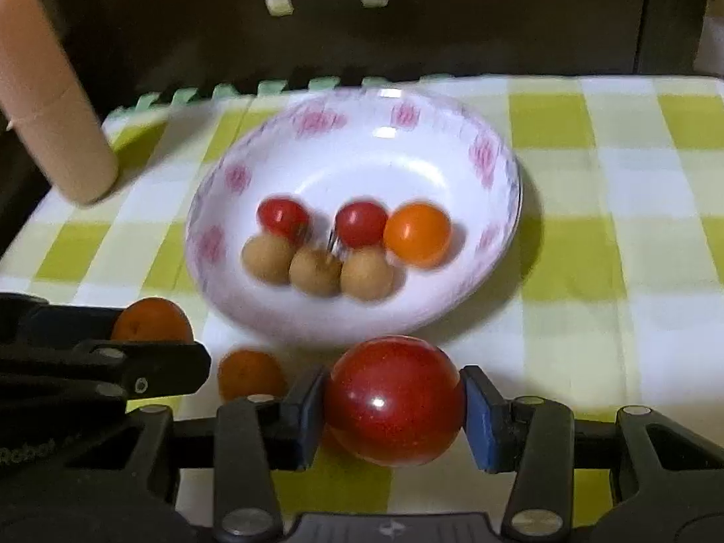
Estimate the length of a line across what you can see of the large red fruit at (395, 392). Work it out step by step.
Real size ≈ 3.5 cm
Opposite edges: (395, 336), (395, 466)
Apparent size = 466 − 336 = 130 px
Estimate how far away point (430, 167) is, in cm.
28.8
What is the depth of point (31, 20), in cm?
22.3
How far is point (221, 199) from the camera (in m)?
0.278
